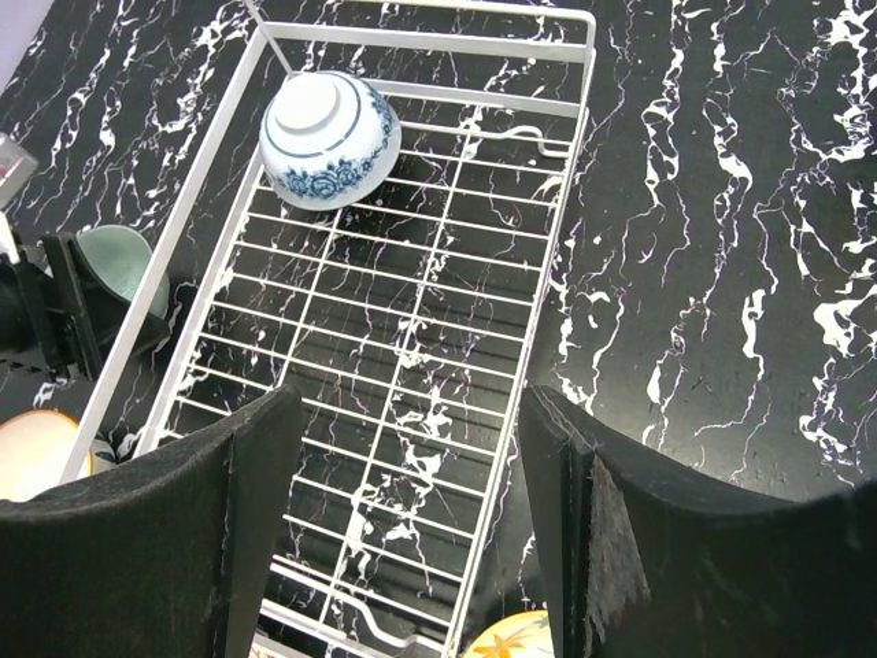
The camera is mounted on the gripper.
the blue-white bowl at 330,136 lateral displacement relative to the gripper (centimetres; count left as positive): 7
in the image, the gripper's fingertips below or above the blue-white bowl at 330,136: below
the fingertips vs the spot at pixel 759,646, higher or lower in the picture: higher
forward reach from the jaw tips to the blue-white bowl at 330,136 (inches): 11
